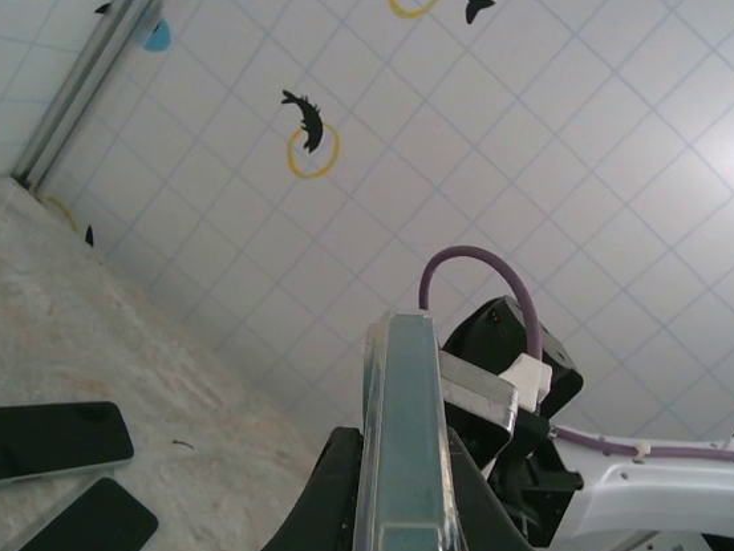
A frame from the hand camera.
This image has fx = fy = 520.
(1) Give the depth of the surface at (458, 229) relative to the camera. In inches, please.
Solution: 27.3 inches
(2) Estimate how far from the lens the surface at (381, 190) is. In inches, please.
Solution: 27.5 inches
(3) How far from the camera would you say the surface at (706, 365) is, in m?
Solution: 0.686 meters
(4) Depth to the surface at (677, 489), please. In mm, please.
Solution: 345 millimeters
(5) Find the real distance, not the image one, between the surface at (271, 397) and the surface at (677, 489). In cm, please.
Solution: 59.1 centimeters
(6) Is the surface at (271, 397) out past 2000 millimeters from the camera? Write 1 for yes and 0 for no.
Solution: 0
